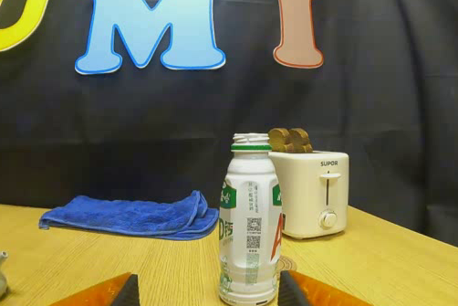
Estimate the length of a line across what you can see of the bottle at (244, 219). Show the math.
Physical span: about 6.1 cm
Endpoints: (220, 218), (283, 223)
Apparent span = sqrt((283 - 220)^2 + (223 - 218)^2) = 63 px
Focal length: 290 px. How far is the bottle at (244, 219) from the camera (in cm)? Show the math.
Depth = focal length * physical span / apparent span = 290 * 6.1 / 63 = 28.1 cm
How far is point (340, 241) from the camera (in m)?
0.455
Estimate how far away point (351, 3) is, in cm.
68.8
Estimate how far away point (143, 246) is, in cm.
45.8
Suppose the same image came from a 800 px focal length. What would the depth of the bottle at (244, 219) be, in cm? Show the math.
Depth = focal length * physical span / apparent span = 800 * 6.1 / 63 = 77.5 cm
